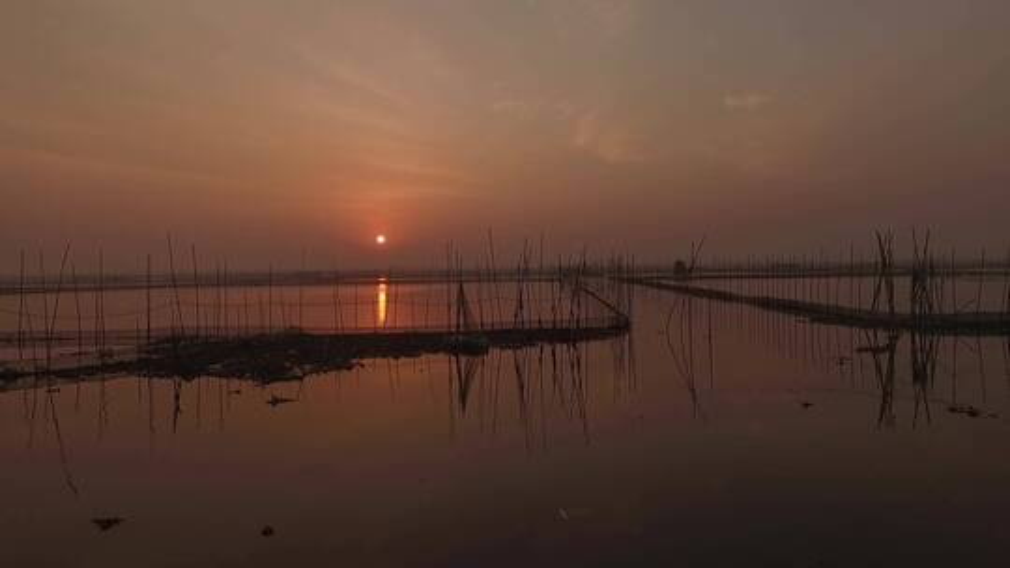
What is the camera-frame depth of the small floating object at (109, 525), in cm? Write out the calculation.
Edges: (91, 522), (124, 520)
True size parallel to the image plane ≈ 28.8 cm
Size in pixels = √((124 - 91)² + (522 - 520)²) = 33 px
Focal length ≈ 680 px
Distance from the camera = focal length × true size / size in pixels = 680 × 28.8 / 33 = 593.5 cm
